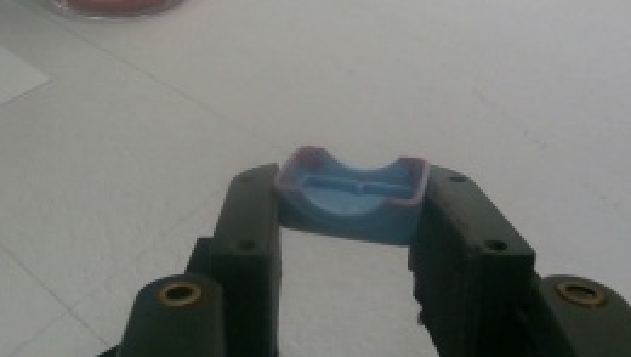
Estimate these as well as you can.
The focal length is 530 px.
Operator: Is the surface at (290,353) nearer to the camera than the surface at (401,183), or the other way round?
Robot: surface at (401,183)
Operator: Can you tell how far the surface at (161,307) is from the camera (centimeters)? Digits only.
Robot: 6.6
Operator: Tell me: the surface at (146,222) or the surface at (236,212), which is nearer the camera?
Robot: surface at (236,212)
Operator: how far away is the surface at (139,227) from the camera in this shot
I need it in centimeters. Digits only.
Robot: 17.0
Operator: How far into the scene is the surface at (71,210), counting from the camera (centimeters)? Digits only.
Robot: 17.4
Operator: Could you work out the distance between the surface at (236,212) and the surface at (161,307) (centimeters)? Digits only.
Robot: 2.3
